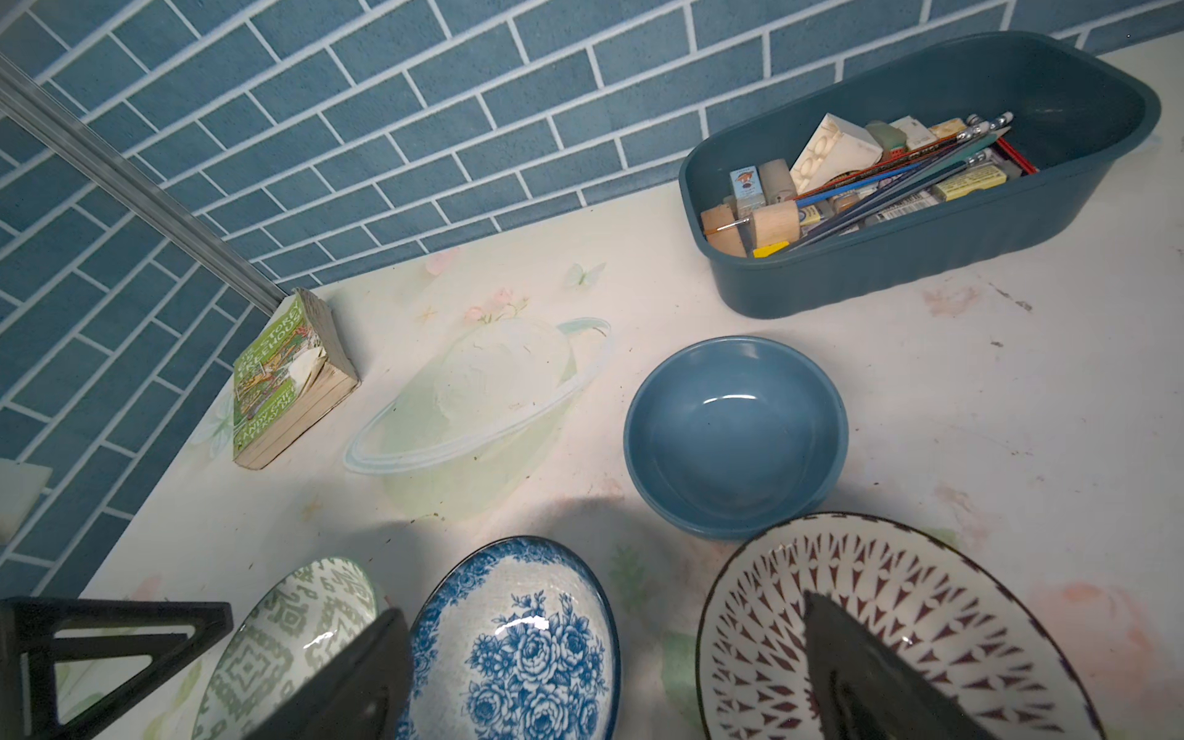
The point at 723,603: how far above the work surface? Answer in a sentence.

It's 2.2 inches up.

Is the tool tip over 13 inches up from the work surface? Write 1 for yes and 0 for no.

0

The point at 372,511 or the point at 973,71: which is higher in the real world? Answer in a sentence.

It's the point at 973,71.

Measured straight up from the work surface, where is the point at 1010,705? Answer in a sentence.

It's 1.5 inches up.

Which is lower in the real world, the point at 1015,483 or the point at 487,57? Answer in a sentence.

The point at 1015,483 is lower.

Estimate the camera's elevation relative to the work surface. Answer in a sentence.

The camera is at 9.9 inches.

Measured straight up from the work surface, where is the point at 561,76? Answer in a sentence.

Its height is 4.4 inches.

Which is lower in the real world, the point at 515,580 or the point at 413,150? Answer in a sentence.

It's the point at 515,580.

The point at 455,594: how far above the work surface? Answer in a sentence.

It's 2.0 inches up.

